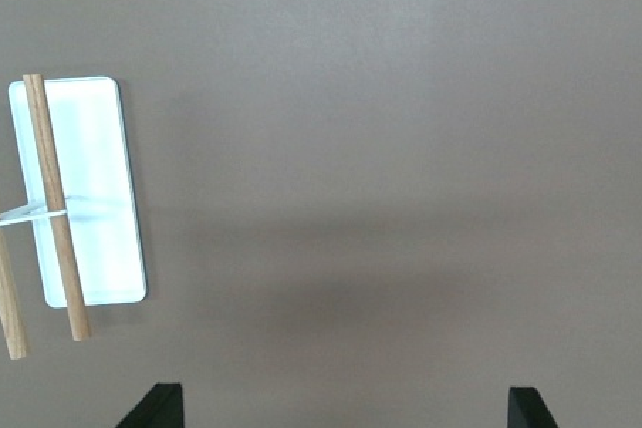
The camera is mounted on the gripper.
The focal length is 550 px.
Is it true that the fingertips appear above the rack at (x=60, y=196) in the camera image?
No.
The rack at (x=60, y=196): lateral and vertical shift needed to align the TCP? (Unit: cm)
Left: 26.8 centimeters, up: 2.9 centimeters.
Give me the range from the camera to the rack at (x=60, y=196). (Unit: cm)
47.0 centimeters.
